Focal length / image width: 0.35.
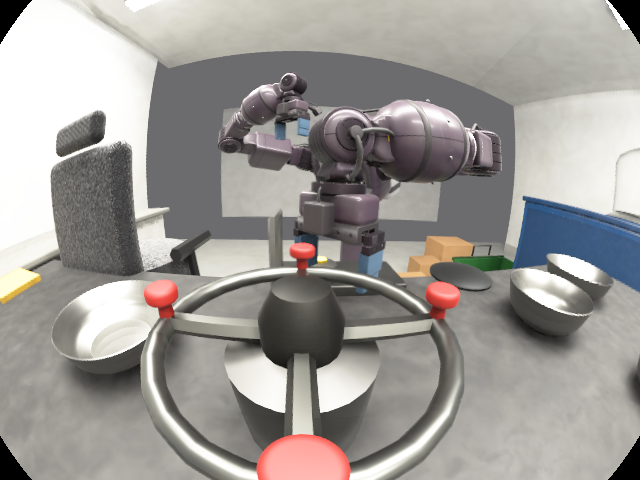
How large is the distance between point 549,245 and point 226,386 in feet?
7.026

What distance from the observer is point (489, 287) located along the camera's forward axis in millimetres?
451

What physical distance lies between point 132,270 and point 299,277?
0.579m

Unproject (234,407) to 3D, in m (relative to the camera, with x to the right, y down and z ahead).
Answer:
(-0.093, 0.182, 0.186)

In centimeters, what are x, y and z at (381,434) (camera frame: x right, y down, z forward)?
(6.1, 19.4, 16.1)

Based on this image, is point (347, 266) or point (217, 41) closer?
point (347, 266)

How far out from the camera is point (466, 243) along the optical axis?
261.1 cm

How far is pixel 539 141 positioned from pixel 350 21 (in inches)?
150.78

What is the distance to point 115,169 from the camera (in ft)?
1.216

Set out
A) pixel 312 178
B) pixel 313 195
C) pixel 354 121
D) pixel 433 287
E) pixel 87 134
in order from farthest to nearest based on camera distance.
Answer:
pixel 312 178 > pixel 87 134 > pixel 313 195 > pixel 354 121 > pixel 433 287

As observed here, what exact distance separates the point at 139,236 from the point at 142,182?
1975 millimetres

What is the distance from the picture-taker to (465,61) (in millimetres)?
2090

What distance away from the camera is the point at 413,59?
2469 millimetres

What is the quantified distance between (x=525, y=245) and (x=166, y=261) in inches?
96.01

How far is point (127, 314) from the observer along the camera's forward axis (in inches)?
11.28

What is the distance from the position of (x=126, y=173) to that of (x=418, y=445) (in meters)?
0.671

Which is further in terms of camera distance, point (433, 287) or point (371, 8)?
point (371, 8)

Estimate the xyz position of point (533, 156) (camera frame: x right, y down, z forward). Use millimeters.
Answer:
(4028, -1576, 2694)

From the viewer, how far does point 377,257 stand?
0.265 metres

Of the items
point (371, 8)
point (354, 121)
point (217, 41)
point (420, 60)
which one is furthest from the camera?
point (420, 60)

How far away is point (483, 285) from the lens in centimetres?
45.3

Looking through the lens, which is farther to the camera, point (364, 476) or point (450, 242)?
point (450, 242)

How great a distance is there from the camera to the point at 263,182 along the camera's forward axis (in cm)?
594.4
